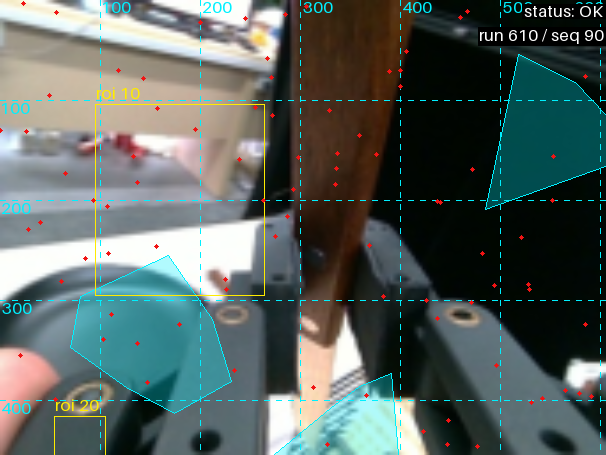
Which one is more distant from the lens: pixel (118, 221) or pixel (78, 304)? pixel (118, 221)
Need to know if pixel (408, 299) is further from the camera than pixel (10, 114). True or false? false
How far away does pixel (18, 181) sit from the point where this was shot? 183.5 centimetres
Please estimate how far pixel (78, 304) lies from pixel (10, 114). 150.7 centimetres
